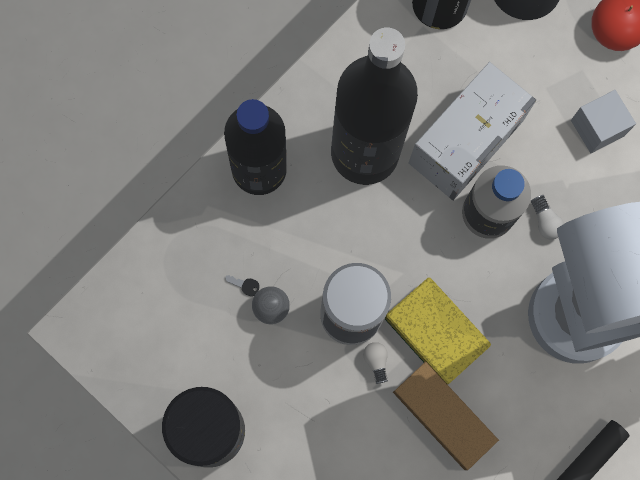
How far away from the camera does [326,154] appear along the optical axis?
119.9 cm

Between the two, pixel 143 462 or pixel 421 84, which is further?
pixel 143 462

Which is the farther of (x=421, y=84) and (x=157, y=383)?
(x=421, y=84)

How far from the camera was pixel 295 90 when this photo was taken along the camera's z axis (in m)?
1.214

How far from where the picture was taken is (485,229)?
1.147 metres

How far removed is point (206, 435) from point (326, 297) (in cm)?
17.2

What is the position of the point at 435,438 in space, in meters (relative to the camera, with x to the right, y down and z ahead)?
(0.120, 0.206, 1.130)

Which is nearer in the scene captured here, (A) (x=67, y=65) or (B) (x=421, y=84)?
(B) (x=421, y=84)

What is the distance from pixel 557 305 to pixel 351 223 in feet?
0.773

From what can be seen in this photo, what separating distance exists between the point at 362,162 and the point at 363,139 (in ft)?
0.239

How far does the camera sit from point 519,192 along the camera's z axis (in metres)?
1.070

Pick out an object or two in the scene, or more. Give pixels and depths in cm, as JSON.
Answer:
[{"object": "bottle", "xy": [373, 111], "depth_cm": 99.0}, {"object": "ball", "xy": [270, 305], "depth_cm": 112.1}]

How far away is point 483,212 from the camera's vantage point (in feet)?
3.617

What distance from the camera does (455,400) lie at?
3.676 ft

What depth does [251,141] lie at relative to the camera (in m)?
1.042

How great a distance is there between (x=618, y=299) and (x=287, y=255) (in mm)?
445

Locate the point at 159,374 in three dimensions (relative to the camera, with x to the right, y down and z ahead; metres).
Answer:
(-0.169, 0.141, 1.142)

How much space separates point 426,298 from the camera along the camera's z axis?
114.0 cm
